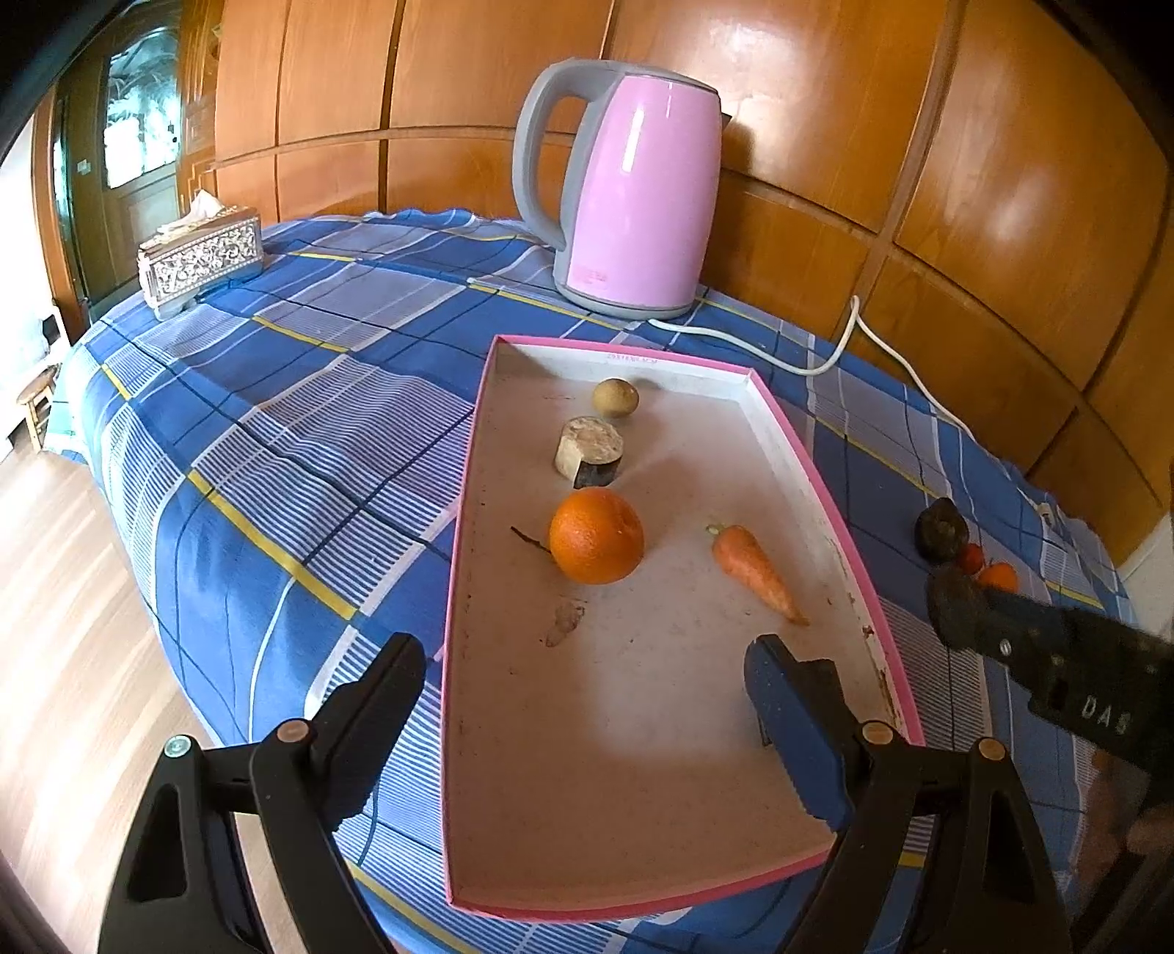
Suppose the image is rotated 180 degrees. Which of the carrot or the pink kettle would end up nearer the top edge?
The carrot.
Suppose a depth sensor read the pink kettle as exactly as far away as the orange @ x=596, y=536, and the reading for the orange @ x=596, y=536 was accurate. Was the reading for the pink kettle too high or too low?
Too low.
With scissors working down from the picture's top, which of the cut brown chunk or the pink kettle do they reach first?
The pink kettle.
